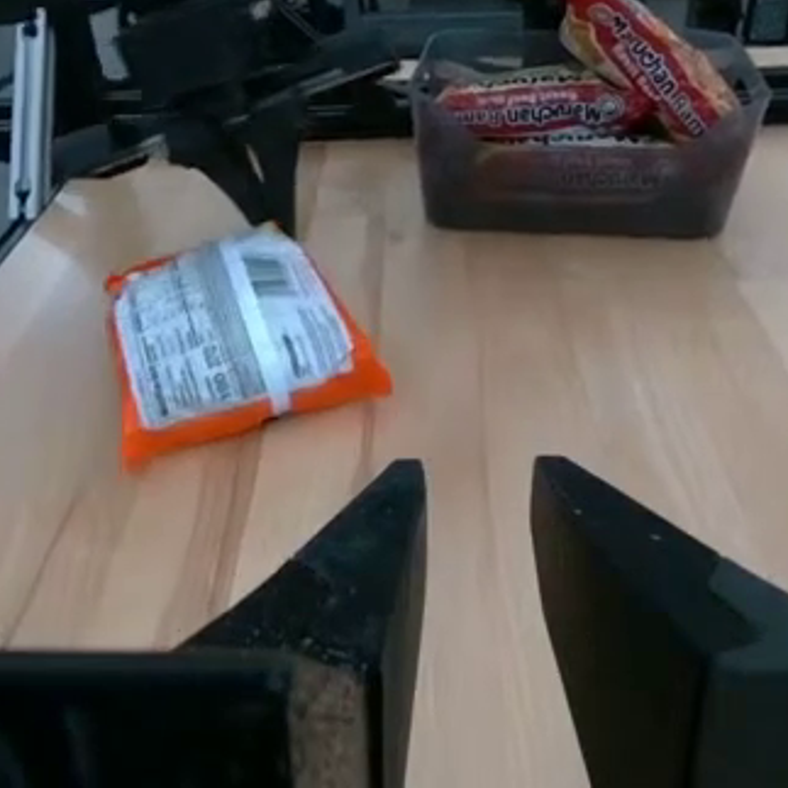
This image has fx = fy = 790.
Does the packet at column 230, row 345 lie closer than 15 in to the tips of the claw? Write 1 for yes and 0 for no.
1
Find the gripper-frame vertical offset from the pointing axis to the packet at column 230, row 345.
down: 2.4 in
